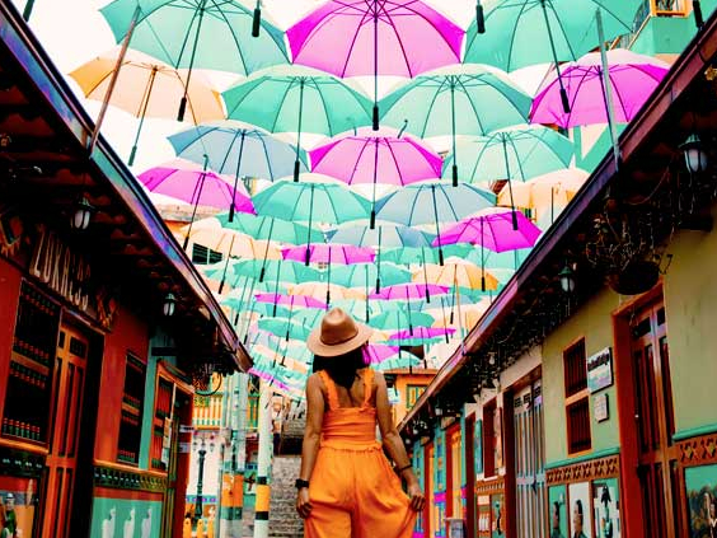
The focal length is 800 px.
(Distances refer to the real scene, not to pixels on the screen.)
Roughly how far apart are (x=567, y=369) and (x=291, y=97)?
4.68 meters

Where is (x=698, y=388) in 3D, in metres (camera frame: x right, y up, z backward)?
(2.52, -0.89, -5.92)

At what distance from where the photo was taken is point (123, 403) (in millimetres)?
10117

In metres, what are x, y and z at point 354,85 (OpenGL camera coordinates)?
(-0.05, 2.04, -8.96)

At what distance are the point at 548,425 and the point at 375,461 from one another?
6.91 m

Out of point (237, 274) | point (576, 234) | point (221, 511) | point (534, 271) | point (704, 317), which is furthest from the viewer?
point (221, 511)

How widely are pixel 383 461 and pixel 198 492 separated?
2232 centimetres

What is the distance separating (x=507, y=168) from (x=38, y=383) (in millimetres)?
5712

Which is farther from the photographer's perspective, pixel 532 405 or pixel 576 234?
pixel 532 405

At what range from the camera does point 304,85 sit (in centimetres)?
897

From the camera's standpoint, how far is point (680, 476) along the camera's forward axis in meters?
6.16

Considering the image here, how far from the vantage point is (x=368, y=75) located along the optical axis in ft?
26.1

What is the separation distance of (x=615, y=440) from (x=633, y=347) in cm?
93

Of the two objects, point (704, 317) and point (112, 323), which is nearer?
point (704, 317)

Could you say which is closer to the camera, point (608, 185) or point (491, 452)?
point (608, 185)

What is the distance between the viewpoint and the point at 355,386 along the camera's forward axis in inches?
171

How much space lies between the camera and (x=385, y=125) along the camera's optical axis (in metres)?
9.06

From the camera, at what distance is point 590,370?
28.5 ft

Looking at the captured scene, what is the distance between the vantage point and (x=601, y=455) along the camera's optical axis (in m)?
8.14

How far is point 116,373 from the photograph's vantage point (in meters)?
9.56

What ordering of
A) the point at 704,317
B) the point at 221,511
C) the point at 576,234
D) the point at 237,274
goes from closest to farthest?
the point at 704,317
the point at 576,234
the point at 237,274
the point at 221,511

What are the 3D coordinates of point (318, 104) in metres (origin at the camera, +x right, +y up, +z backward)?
(-0.46, 1.87, -9.19)

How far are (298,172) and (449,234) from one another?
10.1ft
